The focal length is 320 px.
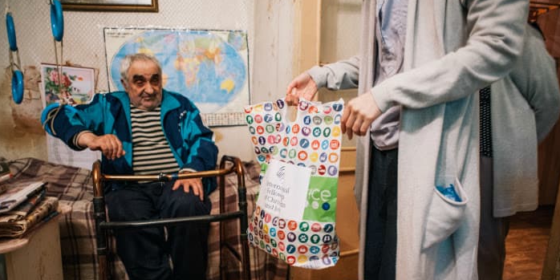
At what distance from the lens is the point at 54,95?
214cm

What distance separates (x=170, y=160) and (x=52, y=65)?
4.04 feet

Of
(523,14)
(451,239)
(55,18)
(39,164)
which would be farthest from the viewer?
(39,164)

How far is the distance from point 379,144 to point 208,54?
5.91 ft

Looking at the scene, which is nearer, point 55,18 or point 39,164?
point 55,18

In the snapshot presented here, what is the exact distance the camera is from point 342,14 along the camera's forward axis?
71.1 inches

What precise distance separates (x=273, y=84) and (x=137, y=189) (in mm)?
1006

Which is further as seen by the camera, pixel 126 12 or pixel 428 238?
pixel 126 12

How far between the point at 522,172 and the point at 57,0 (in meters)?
1.62

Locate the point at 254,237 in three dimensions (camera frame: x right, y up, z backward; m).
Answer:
(-0.08, -0.31, -1.01)

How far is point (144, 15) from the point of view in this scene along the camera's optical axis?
2227mm

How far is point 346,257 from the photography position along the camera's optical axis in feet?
5.91

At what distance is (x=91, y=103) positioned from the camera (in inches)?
64.7

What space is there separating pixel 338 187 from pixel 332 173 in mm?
858

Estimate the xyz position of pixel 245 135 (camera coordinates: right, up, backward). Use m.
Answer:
(-0.28, 0.03, -2.57)

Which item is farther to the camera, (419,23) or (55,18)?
(55,18)

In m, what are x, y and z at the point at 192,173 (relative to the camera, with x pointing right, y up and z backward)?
(-0.34, -0.13, -1.21)

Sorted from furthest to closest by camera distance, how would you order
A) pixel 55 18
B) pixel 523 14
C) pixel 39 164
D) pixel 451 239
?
pixel 39 164 > pixel 55 18 > pixel 451 239 > pixel 523 14

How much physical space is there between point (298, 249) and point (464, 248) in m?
0.40

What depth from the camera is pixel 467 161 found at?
74 centimetres

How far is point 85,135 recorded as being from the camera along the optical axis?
1.41m

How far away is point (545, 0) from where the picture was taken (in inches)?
106

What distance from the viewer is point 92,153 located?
2185mm
